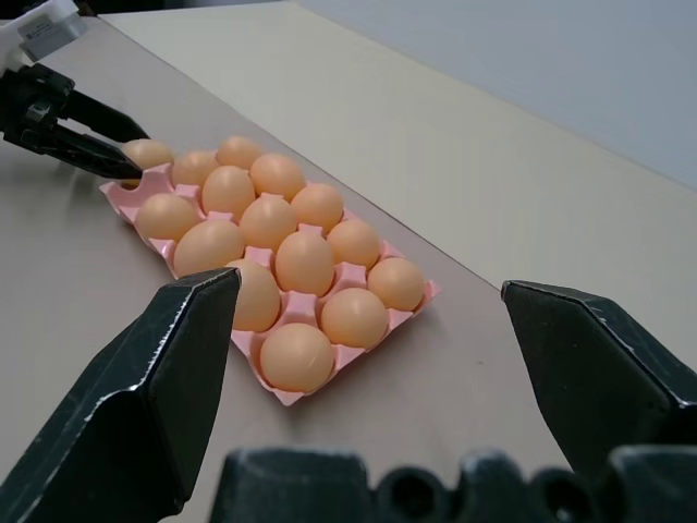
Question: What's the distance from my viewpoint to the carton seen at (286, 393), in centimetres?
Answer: 22.2 centimetres

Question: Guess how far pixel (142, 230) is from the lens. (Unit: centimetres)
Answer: 29.2 centimetres

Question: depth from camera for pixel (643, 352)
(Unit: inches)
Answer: 2.5 inches

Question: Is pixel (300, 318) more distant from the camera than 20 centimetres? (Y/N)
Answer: Y

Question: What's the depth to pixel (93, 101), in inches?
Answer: 14.4 inches

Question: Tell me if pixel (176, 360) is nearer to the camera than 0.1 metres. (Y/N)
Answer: Y

